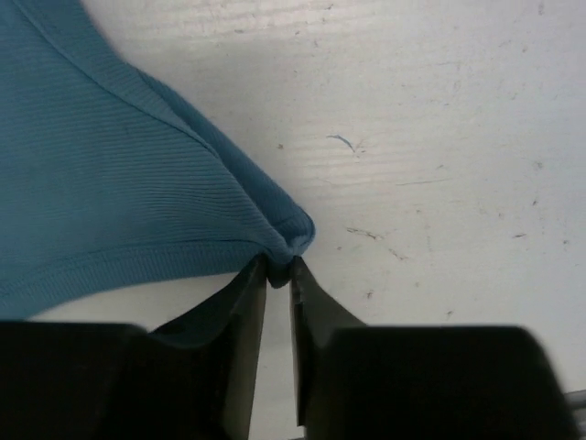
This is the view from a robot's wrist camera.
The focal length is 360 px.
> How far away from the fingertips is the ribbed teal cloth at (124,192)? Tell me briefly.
About 7.1 centimetres.
